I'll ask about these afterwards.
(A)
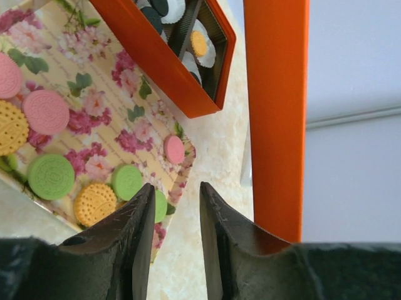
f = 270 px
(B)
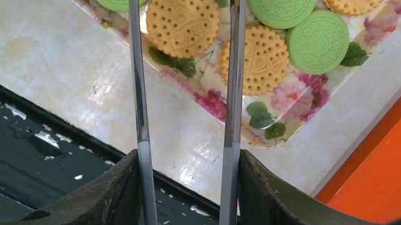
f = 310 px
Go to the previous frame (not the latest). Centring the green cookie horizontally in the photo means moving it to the right.
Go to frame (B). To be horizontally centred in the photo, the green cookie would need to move left.
